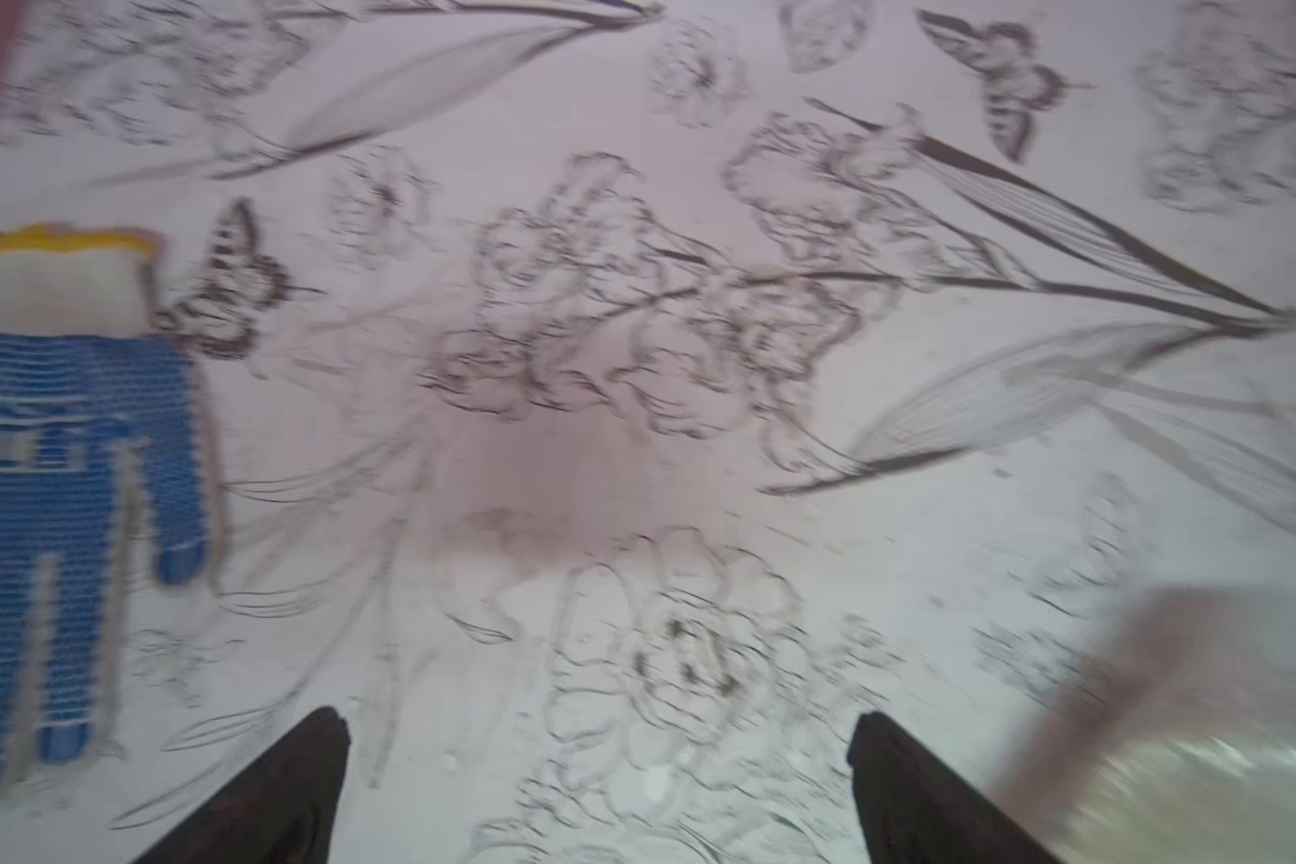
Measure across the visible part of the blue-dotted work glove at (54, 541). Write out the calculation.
Physical size ~ 21.1 cm
Edge pixels: (54, 232), (54, 761)
Apparent size = 761 - 232 = 529 px
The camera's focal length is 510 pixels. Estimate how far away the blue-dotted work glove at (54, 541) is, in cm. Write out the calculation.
Depth = focal length * physical size / apparent size = 510 * 21.1 / 529 = 20.3 cm
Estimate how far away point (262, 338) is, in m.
0.23
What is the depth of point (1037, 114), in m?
0.27
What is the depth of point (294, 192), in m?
0.25
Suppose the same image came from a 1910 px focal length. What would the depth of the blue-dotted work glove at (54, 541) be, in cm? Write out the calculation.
Depth = focal length * physical size / apparent size = 1910 * 21.1 / 529 = 76.2 cm
